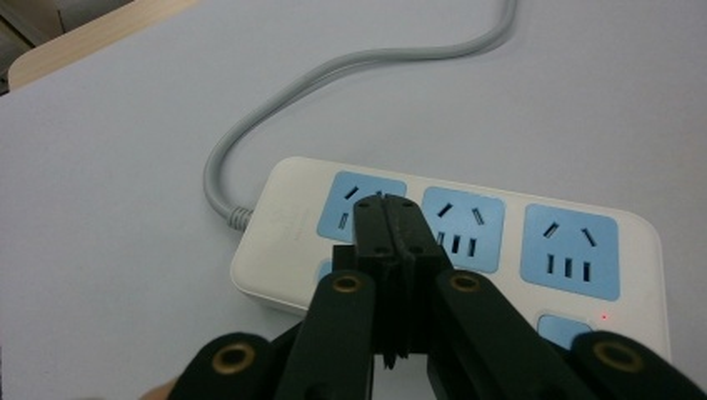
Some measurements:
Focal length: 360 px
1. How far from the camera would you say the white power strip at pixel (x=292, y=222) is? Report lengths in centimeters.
about 16.3 cm
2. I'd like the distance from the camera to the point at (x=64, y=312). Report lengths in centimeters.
about 19.0 cm
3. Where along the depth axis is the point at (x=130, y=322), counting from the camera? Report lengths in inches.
about 7.2 in
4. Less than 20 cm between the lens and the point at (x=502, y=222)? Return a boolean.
true
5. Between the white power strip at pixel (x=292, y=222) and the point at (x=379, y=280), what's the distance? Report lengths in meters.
about 0.089 m
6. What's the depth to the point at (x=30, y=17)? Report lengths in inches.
about 62.7 in
